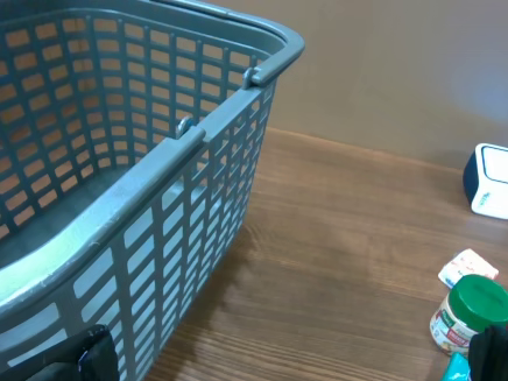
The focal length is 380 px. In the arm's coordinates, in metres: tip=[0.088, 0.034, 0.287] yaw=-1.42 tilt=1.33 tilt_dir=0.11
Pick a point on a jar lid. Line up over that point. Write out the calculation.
Jar lid: at (480, 302)
Going straight down, the gripper lands: below the image
Gap right in the image ≈ 0.240 m
Gap up in the image ≈ 0.204 m
Image right, in the arm's axes = (cos(yaw), sin(yaw)) = (cos(-1.42), sin(-1.42)) = (0.150, -0.989)
Image up, in the arm's axes = (-sin(yaw), cos(yaw)) = (0.989, 0.150)
Move = gap right × image right + gap up × image up = 0.240 × (0.150, -0.989) + 0.204 × (0.989, 0.150) = (0.238, -0.207) m
New position = tip + move = (0.088, 0.034) + (0.238, -0.207) = (0.326, -0.173) m
Distance to move = √(0.238² + (-0.207)²) = 0.315 m
Lined up before the move (within 0.02 m)? 0.315 ≥ 0.02, so no
